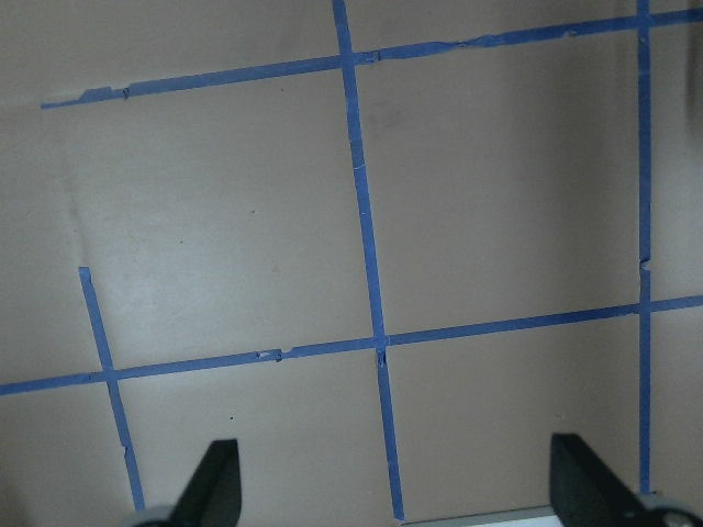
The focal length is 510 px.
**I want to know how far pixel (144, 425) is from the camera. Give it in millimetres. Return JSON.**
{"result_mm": 473}

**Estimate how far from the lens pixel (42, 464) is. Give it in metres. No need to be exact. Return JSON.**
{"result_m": 0.48}

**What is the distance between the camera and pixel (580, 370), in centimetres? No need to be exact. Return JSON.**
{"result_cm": 47}

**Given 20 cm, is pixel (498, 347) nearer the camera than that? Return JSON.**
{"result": false}

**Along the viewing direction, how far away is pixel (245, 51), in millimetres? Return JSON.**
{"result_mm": 405}

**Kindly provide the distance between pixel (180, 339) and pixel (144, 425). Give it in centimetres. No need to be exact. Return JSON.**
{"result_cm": 9}

